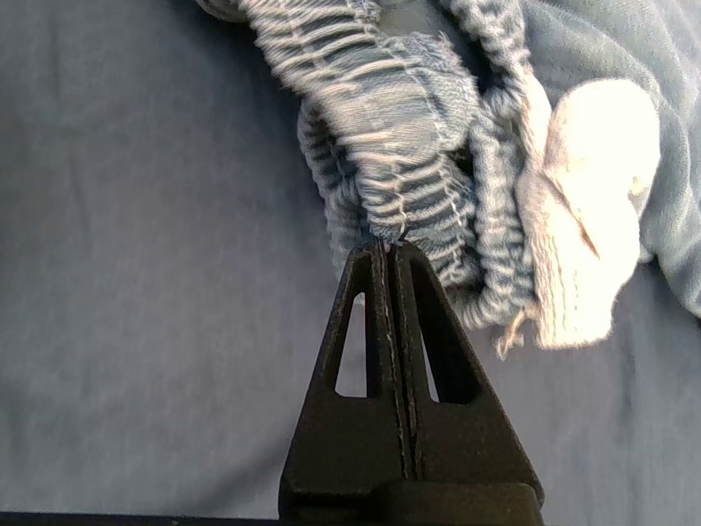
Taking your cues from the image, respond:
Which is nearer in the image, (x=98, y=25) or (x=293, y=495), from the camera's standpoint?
(x=293, y=495)

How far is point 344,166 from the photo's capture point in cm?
15.0

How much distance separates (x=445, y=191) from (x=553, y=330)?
0.180 feet

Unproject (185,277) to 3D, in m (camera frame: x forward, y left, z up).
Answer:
(0.148, 0.052, -0.005)

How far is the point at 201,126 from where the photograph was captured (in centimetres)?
15.2

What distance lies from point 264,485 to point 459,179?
0.117m

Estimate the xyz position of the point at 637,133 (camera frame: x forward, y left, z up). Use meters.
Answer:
(0.144, -0.087, 0.039)

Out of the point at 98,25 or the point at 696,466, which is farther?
the point at 696,466

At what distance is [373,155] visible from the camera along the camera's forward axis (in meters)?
0.134

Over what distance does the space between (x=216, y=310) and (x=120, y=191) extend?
4.6 centimetres

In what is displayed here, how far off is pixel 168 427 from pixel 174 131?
0.092m

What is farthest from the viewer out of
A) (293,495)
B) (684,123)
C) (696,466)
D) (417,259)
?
(696,466)

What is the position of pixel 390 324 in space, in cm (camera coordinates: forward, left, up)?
(9.6, -0.8, -1.2)

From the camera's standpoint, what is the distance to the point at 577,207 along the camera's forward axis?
0.141 meters

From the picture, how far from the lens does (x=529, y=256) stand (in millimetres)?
149

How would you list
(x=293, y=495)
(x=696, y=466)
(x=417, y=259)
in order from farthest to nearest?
1. (x=696, y=466)
2. (x=417, y=259)
3. (x=293, y=495)

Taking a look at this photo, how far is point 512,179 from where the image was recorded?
15.1cm

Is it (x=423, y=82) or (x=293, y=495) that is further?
(x=423, y=82)

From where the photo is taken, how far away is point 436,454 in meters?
0.073

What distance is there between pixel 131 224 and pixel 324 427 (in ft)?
0.323

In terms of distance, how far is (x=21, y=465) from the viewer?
0.126 m

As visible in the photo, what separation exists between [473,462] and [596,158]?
108 millimetres

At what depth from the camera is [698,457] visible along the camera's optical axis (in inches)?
9.98
